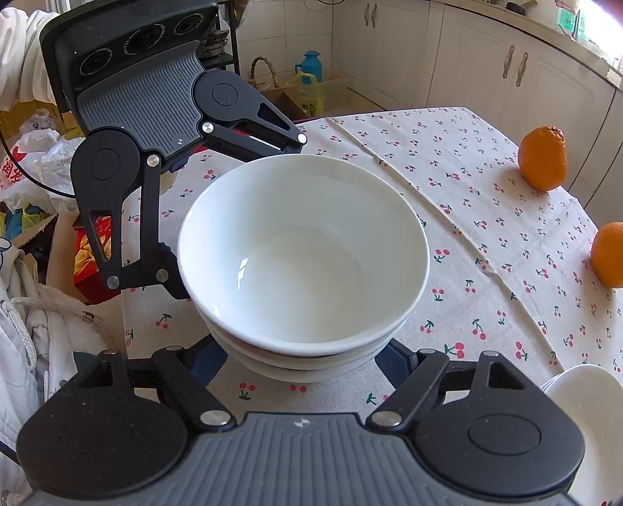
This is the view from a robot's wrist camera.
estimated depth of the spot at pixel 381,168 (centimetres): 29.7
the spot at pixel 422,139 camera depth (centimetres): 34.1
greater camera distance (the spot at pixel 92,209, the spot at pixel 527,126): spot at pixel 527,126
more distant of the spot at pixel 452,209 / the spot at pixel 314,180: spot at pixel 452,209
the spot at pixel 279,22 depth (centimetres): 123.0
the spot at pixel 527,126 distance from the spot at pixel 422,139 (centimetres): 78.8
